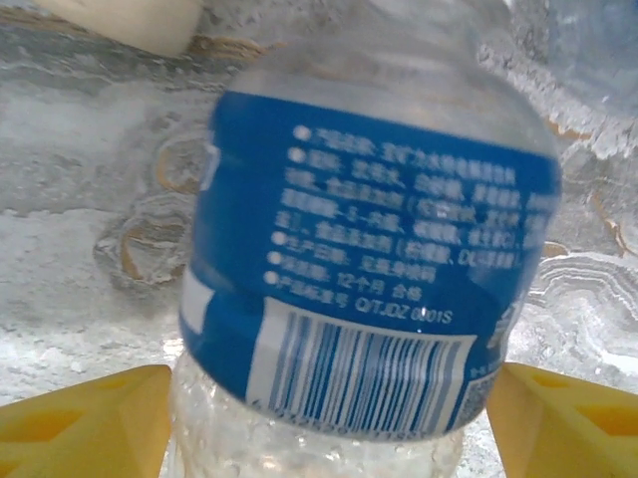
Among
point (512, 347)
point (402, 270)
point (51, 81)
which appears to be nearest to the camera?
point (402, 270)

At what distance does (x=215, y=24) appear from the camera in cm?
9.3

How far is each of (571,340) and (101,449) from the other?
14.4 centimetres

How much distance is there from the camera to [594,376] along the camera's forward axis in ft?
0.469

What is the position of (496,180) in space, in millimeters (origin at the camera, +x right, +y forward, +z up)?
(28, 62, 9)

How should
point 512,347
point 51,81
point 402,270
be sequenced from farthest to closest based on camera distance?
point 512,347 > point 51,81 > point 402,270

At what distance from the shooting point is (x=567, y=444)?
63mm

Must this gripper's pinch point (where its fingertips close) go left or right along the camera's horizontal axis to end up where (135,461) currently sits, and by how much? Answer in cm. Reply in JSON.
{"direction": "left", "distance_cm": 3.8}

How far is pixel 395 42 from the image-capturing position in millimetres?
98

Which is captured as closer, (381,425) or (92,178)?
(381,425)

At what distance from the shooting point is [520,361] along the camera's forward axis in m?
0.136

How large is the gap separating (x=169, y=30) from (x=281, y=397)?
6.8cm

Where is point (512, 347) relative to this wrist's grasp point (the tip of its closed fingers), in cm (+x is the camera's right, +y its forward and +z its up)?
(6.4, 4.1, -0.2)

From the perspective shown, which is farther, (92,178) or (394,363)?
(92,178)

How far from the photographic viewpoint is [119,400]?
0.235 feet

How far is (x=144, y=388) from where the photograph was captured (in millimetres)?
79

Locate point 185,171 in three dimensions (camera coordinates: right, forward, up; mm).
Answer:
(-36, 102, 18)

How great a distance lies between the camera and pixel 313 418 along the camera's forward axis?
0.063 metres

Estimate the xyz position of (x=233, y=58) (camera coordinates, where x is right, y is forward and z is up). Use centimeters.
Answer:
(-2.2, 9.6, 4.5)

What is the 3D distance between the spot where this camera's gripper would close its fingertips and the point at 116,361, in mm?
66

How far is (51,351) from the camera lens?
11.1cm

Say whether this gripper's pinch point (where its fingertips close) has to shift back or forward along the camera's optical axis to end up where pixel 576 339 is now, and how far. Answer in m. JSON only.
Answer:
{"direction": "forward", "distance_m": 0.044}

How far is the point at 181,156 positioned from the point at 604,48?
0.395 ft

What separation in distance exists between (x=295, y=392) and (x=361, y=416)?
0.011 meters

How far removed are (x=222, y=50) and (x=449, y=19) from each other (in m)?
0.059

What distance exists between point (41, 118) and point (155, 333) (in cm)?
6.3
